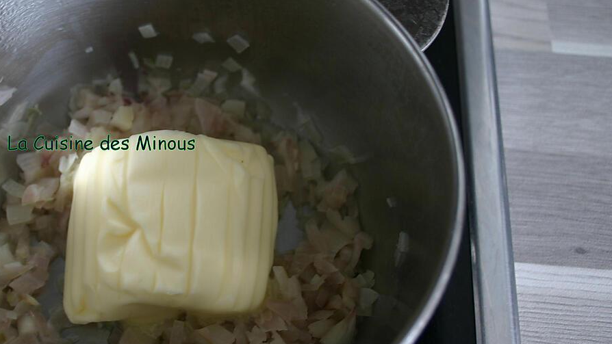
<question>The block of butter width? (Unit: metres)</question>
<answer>0.070</answer>
